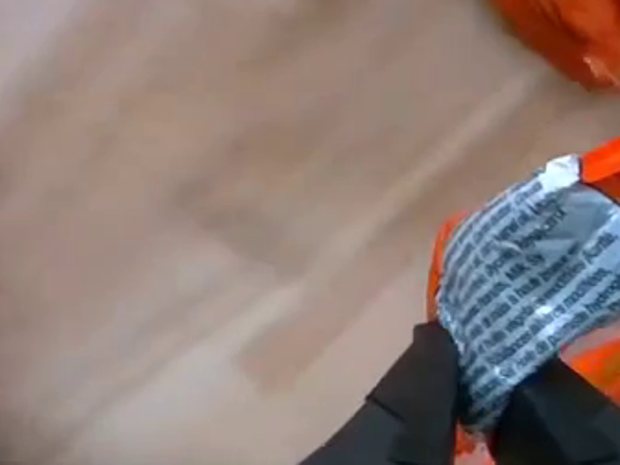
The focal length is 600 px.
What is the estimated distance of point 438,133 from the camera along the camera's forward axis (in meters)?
0.15

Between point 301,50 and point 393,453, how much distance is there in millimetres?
109

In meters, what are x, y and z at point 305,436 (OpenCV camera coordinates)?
(-0.001, 0.061, 0.181)

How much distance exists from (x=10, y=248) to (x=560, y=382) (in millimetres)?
152

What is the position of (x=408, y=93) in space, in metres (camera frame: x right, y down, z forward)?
(0.024, -0.034, 0.145)

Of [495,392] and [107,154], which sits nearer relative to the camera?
[495,392]

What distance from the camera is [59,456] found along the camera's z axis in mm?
197

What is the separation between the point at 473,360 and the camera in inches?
3.30

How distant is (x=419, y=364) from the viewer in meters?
0.08

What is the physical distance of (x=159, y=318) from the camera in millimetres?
176

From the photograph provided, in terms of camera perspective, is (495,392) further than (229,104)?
No

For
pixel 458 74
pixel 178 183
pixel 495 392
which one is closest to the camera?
pixel 495 392

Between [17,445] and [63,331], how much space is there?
0.04 m

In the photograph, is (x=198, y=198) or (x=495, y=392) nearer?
(x=495, y=392)

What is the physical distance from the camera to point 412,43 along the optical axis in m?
0.14

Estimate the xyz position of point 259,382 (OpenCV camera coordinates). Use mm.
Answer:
(-14, 44, 177)

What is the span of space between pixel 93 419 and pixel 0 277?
0.05 m

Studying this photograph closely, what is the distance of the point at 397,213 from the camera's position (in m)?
0.15

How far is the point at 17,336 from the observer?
185mm

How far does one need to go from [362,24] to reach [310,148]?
0.106 feet

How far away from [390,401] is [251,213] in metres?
0.10

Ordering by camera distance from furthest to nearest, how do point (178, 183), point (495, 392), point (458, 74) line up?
1. point (178, 183)
2. point (458, 74)
3. point (495, 392)

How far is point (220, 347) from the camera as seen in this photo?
0.18m
